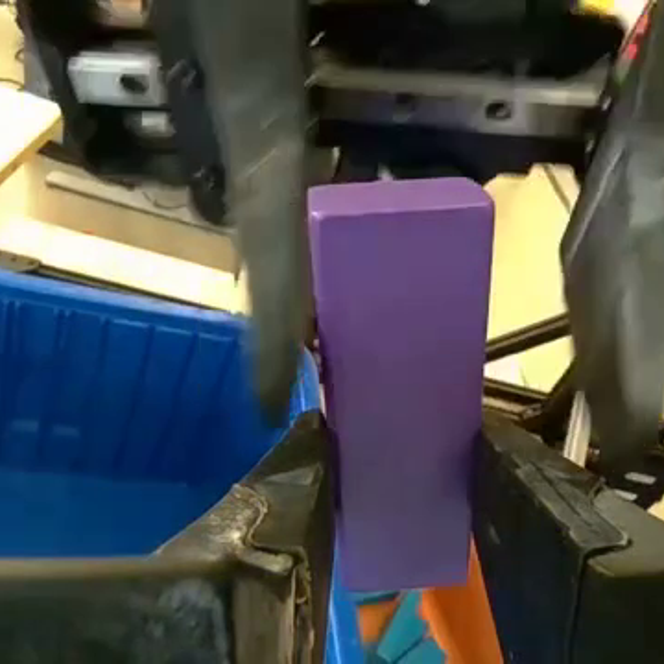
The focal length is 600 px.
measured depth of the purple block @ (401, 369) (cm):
9
